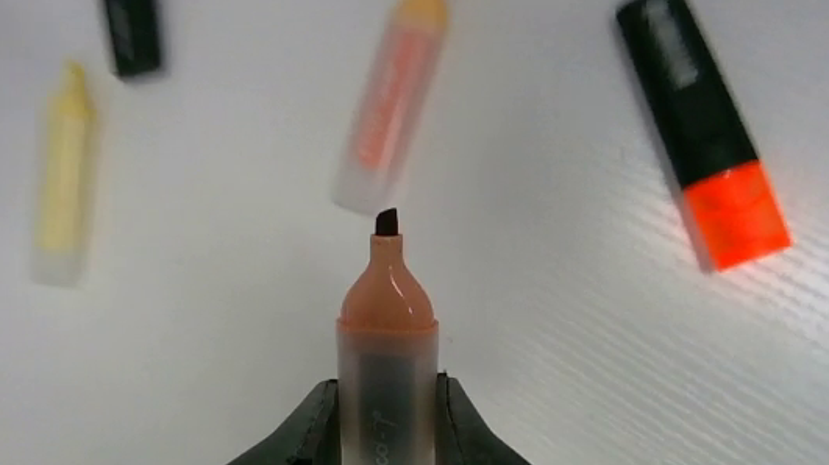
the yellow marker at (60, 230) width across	2 centimetres
